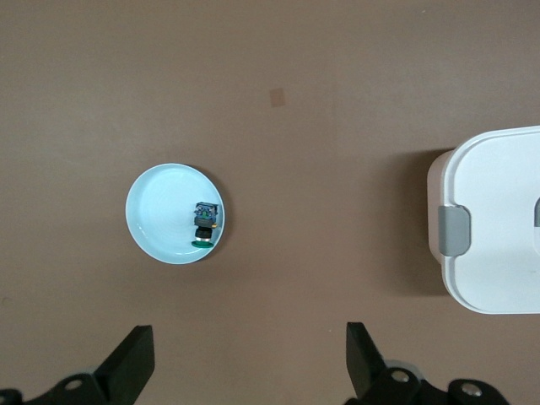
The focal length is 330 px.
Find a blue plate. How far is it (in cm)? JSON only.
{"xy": [165, 193], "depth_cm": 59.7}
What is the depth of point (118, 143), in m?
0.59
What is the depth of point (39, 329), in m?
0.67
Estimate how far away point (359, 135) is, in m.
0.55
